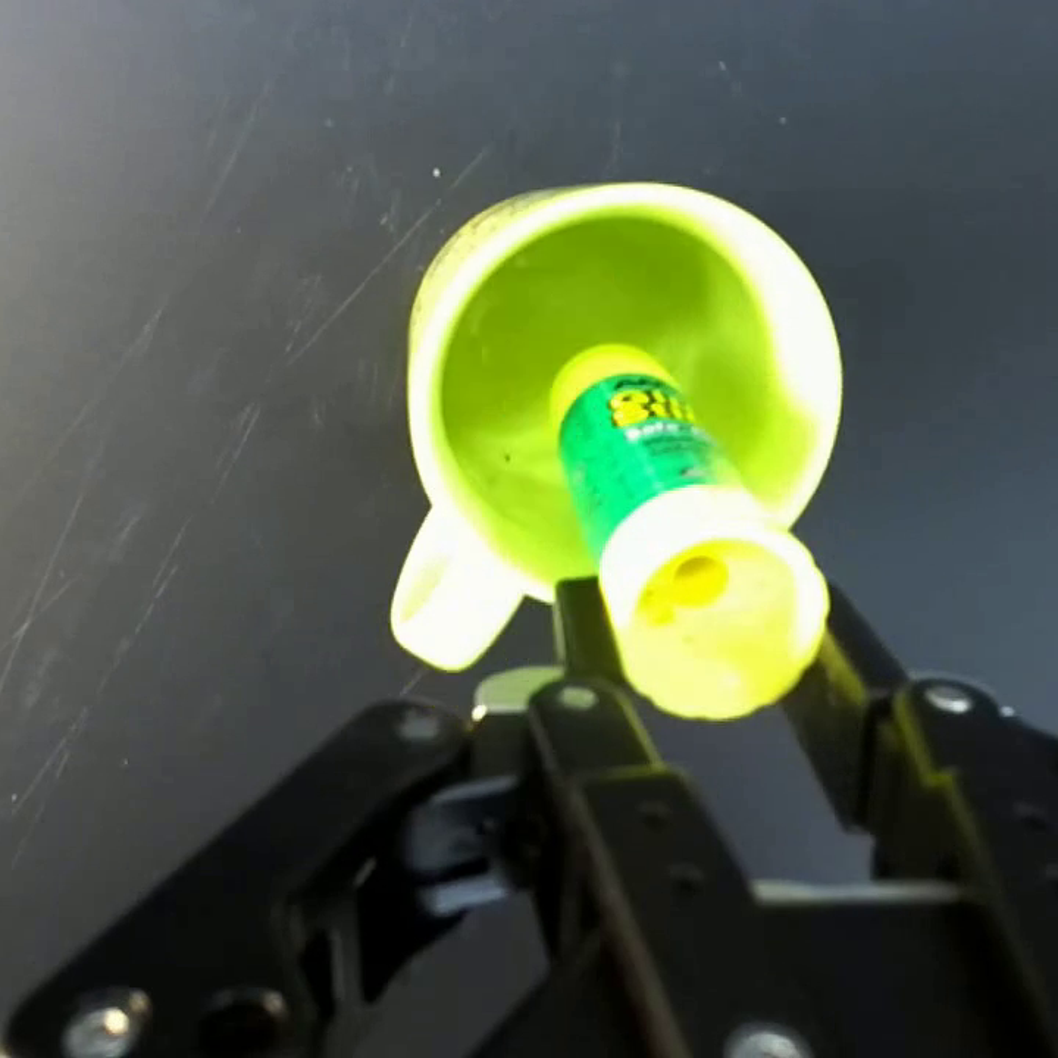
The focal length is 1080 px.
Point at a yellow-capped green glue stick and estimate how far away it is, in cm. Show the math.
Location: (711, 582)
Edge pixels: (592, 554), (758, 503)
Span in the image = √((758 − 592)² + (554 − 503)²) = 174 px
Physical span ≈ 2.7 cm
Depth = focal length × physical span / span in the image = 1080 × 2.7 / 174 = 16.8 cm
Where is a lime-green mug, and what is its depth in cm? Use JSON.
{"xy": [645, 266], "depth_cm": 28.3}
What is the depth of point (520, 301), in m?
0.286
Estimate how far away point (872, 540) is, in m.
0.332
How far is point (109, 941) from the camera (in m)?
0.089
